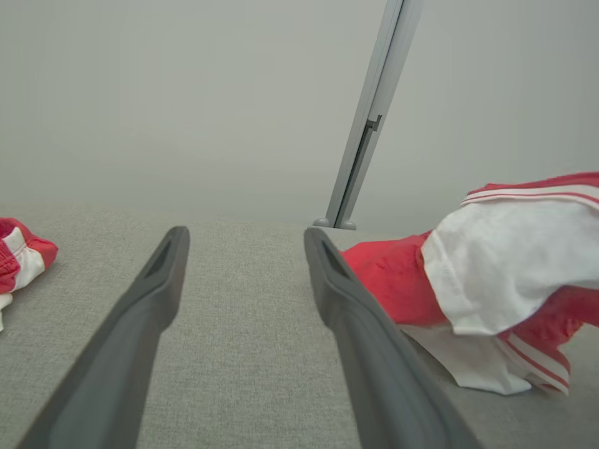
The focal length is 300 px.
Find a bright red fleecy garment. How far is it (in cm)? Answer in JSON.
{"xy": [533, 265], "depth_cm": 18.2}
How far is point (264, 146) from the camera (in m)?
0.683
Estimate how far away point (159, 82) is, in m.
0.617
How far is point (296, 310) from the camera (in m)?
0.283
